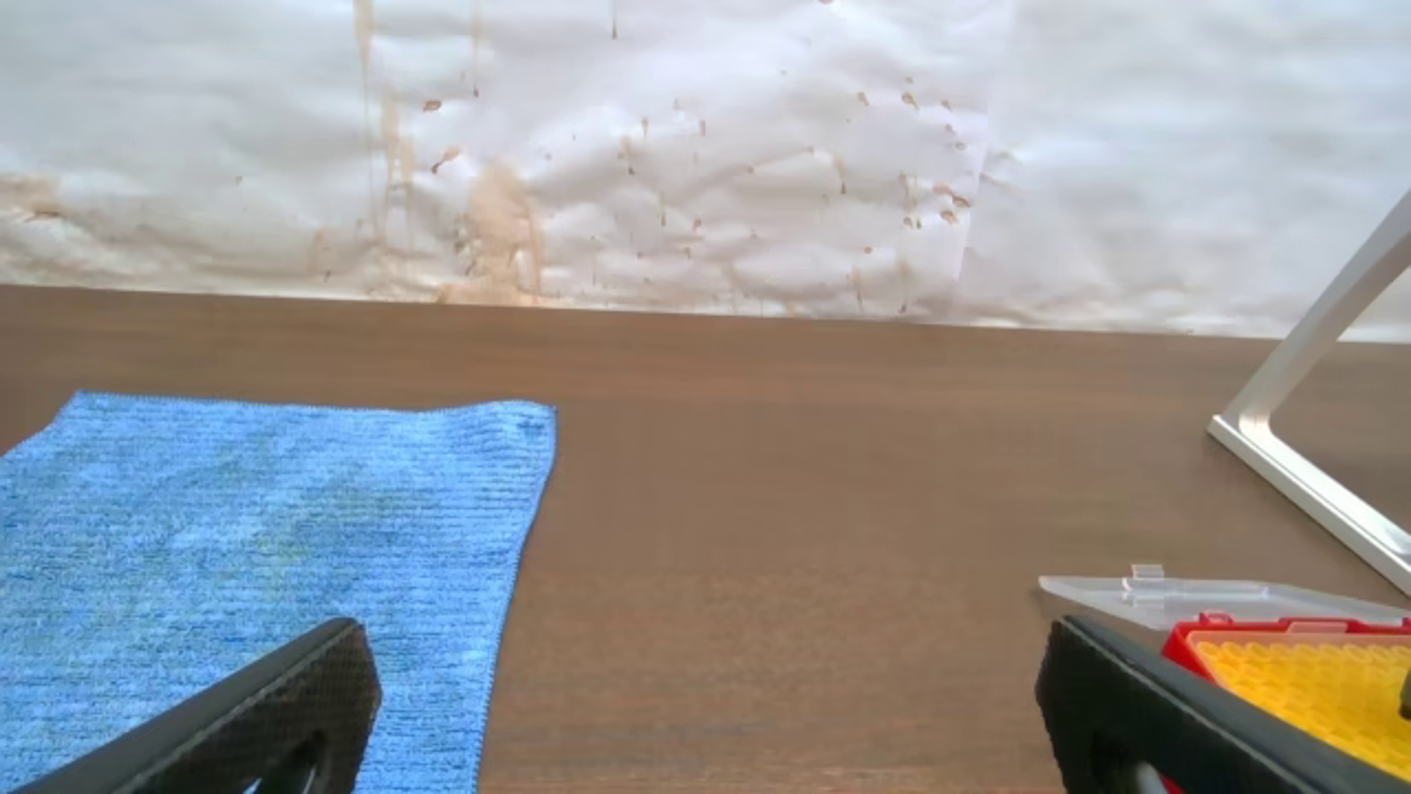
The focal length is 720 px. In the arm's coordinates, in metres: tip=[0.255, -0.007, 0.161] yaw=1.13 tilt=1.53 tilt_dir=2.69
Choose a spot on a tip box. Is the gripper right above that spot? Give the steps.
Tip box: at (1306, 676)
Spot straight below the gripper: below the picture
Gap right in the picture ≈ 0.217 m
Gap up in the picture ≈ 0.114 m
Picture right, in the arm's axes = (cos(yaw), sin(yaw)) = (cos(1.13), sin(1.13)) = (0.427, 0.904)
Picture up, in the arm's axes = (-sin(yaw), cos(yaw)) = (-0.904, 0.427)
Move = gap right × picture right + gap up × picture up = 0.217 × (0.427, 0.904) + 0.114 × (-0.904, 0.427) = (-0.010, 0.245) m
New position = tip + move = (0.255, -0.007) + (-0.010, 0.245) = (0.245, 0.238) m
Length of the move = √((-0.010)² + 0.245²) = 0.245 m
Lined up (within 0.02 m)? 0.245 ≥ 0.02, so no
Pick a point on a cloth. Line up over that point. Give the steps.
Cloth: at (243, 550)
Spot straight below the gripper: below the picture
Gap right in the picture ≈ -0.216 m
Gap up in the picture ≈ 0.184 m
Picture right, in the arm's axes = (cos(yaw), sin(yaw)) = (cos(1.13), sin(1.13)) = (0.427, 0.904)
Picture up, in the arm's axes = (-sin(yaw), cos(yaw)) = (-0.904, 0.427)
Move = gap right × picture right + gap up × picture up = -0.216 × (0.427, 0.904) + 0.184 × (-0.904, 0.427) = (-0.259, -0.117) m
New position = tip + move = (0.255, -0.007) + (-0.259, -0.117) = (-0.004, -0.124) m
Length of the move = √((-0.259)² + (-0.117)²) = 0.284 m
Lined up already (within 0.02 m)? 0.284 ≥ 0.02, so no
